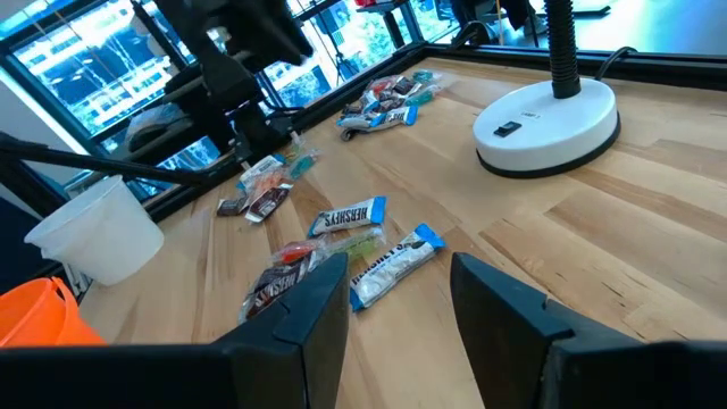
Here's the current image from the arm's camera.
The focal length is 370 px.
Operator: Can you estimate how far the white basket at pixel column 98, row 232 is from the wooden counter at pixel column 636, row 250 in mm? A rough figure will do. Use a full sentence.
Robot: The real-world distance between the wooden counter at pixel column 636, row 250 and the white basket at pixel column 98, row 232 is approximately 588mm.
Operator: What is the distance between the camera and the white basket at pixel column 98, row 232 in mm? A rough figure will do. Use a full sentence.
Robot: The distance from the camera to the white basket at pixel column 98, row 232 is 485mm.
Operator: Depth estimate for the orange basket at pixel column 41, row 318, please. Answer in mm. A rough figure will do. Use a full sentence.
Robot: The distance between the camera and the orange basket at pixel column 41, row 318 comes out to 275mm.
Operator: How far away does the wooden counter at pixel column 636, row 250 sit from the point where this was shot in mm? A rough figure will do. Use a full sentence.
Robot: Along the camera's viewing axis, the wooden counter at pixel column 636, row 250 is 229mm out.
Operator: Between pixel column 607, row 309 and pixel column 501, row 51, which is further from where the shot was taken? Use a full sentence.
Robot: Between pixel column 501, row 51 and pixel column 607, row 309, the one lying at greater depth is pixel column 501, row 51.
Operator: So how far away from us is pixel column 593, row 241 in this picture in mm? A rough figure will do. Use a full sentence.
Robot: The distance between the lens and pixel column 593, row 241 is 248mm.
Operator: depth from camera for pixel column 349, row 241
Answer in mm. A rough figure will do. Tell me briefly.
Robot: The scene depth at pixel column 349, row 241 is 353mm.
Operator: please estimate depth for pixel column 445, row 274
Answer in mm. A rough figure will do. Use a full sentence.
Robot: The estimated depth of pixel column 445, row 274 from the camera is 283mm.
